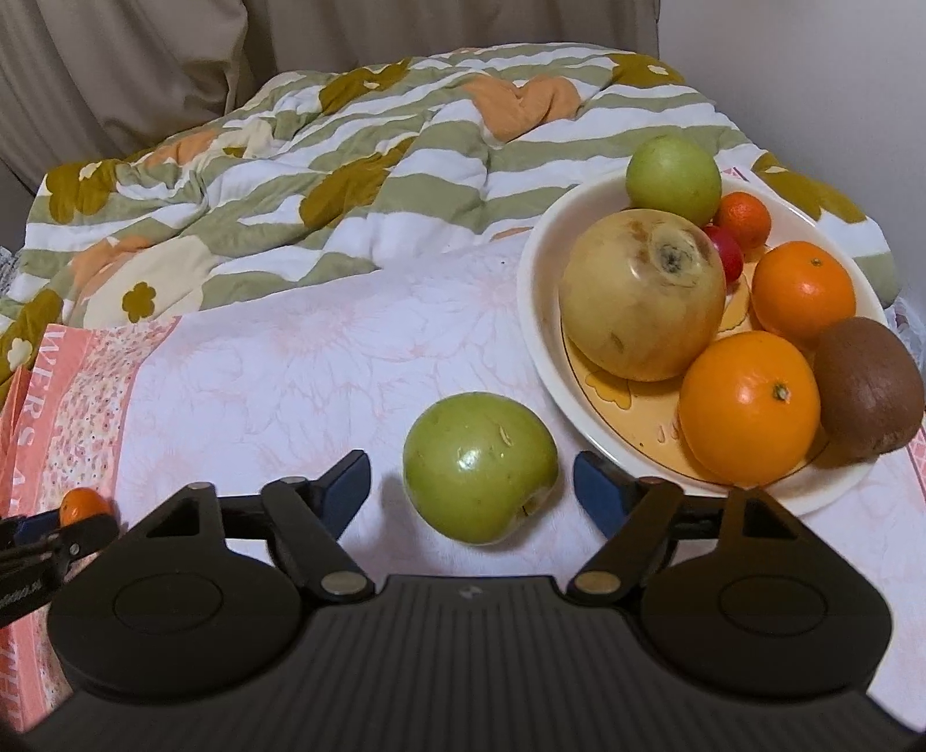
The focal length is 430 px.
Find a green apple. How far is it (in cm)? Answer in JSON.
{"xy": [480, 463], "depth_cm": 13.2}
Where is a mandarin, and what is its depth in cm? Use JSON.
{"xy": [747, 398], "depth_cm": 12.4}
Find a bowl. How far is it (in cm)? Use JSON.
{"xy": [815, 484], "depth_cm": 12.1}
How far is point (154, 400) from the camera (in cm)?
21.9
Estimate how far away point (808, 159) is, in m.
0.579
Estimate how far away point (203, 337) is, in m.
0.248
